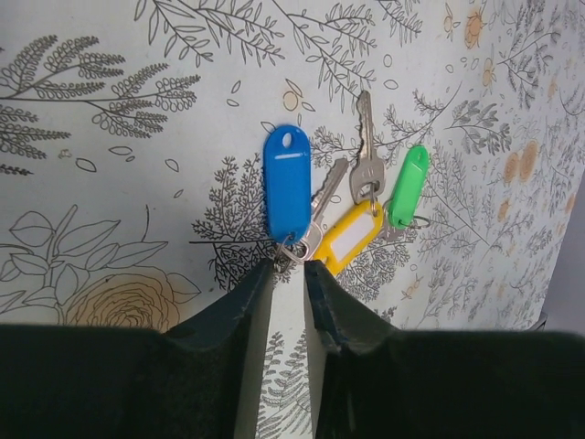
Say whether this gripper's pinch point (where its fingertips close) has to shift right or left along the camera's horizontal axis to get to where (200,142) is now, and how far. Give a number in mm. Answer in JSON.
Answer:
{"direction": "left", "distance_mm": 27}

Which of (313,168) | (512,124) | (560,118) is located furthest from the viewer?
(560,118)

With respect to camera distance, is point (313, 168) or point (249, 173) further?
point (313, 168)

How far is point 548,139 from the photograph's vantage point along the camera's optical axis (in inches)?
13.89

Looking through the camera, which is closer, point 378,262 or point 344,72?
point 344,72

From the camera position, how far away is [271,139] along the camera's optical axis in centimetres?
13.4

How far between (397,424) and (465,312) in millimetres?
335

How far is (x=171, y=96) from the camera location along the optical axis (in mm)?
108

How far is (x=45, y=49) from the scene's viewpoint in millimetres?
86

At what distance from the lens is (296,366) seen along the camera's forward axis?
0.183m

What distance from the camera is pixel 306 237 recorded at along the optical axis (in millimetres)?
162

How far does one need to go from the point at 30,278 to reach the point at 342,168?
12.4cm

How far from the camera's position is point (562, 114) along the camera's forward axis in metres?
0.361

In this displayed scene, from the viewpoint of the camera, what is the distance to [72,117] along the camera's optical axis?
0.093 meters

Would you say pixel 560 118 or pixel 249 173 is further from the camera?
pixel 560 118

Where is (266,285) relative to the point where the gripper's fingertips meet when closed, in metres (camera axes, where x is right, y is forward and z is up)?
(-0.006, -0.031, -0.002)

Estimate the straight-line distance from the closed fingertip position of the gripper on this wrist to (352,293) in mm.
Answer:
63

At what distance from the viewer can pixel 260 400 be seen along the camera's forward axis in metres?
0.172

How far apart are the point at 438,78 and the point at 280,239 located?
133 mm

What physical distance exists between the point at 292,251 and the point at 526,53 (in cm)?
25.0

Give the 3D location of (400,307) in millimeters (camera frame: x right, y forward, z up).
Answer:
(72, 240, -56)

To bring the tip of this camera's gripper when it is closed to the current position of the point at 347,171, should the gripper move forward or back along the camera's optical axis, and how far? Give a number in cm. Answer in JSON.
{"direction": "forward", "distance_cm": 2.0}

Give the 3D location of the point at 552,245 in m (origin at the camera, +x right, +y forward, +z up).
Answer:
(0.353, 0.481, -0.029)

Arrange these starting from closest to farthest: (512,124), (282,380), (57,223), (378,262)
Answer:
(57,223) → (282,380) → (378,262) → (512,124)

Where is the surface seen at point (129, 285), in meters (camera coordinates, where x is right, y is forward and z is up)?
(-0.054, 0.115, -0.020)

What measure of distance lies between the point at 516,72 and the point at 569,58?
0.403 feet

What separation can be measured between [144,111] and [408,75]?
134mm
